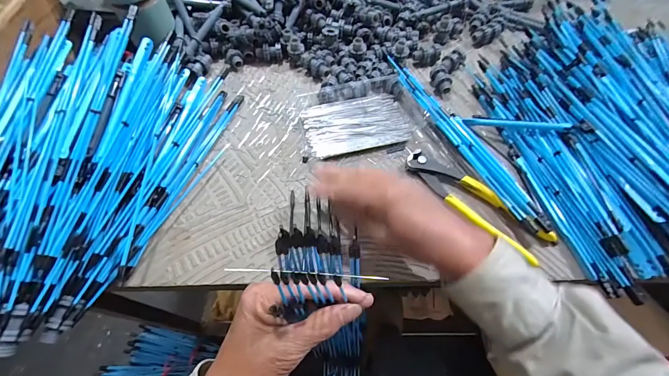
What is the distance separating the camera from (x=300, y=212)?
1.160 ft

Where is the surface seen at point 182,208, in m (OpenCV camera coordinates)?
(-0.169, 0.023, 0.357)

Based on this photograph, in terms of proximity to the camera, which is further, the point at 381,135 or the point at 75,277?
the point at 381,135

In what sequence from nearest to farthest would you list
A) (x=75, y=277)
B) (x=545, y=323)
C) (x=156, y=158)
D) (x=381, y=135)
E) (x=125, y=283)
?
1. (x=545, y=323)
2. (x=75, y=277)
3. (x=125, y=283)
4. (x=156, y=158)
5. (x=381, y=135)

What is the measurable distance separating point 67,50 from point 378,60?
1.221 ft

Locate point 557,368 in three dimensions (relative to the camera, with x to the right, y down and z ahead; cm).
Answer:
(14.8, 12.0, 21.4)

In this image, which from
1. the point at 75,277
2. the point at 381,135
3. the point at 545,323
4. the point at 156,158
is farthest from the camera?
the point at 381,135

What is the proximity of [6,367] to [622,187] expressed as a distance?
1.423m

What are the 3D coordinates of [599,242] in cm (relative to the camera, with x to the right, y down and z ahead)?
(25.9, 5.3, 31.5)

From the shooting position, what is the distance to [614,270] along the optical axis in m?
0.306

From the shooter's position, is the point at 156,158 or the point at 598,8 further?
the point at 598,8

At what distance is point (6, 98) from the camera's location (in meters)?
0.319

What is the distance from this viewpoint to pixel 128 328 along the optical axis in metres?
0.995

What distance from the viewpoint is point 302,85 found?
45.8 centimetres

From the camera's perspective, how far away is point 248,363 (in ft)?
0.721

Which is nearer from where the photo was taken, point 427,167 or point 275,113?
point 427,167

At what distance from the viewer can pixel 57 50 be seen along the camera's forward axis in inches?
13.73

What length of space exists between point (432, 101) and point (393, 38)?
0.412ft

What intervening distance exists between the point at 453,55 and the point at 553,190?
227 mm

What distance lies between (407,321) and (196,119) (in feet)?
2.370

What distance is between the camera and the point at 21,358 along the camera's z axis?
0.906 meters

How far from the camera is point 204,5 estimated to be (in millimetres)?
476

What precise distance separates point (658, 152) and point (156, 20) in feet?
1.962
